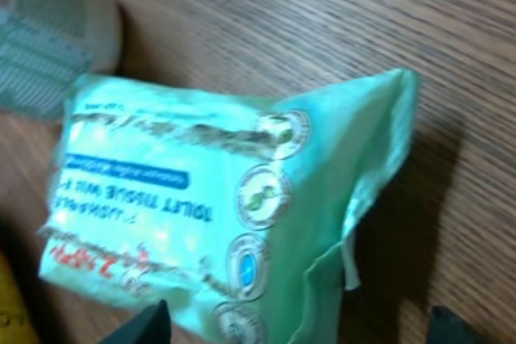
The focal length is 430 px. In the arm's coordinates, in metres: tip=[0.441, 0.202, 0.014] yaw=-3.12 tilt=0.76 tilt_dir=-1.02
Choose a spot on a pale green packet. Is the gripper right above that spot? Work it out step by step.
Pale green packet: pixel (218, 185)
Going straight down, the gripper lands at: (296, 327)
Error right in the picture ≈ -0.018 m
Error up in the picture ≈ 0.032 m
Picture right, in the arm's axes = (cos(yaw), sin(yaw)) = (cos(-3.12), sin(-3.12)) = (-1.000, -0.022)
Picture up, in the arm's axes = (-sin(yaw), cos(yaw)) = (0.022, -1.000)
Move = error right × picture right + error up × picture up = -0.018 × (-1.000, -0.022) + 0.032 × (0.022, -1.000) = (0.019, -0.032) m
Target = tip + move = (0.441, 0.202) + (0.019, -0.032) = (0.460, 0.170) m
Length of the move = √(0.019² + (-0.032)²) = 0.037 m
Lined up (within 0.02 m)? 0.037 ≥ 0.02, so no
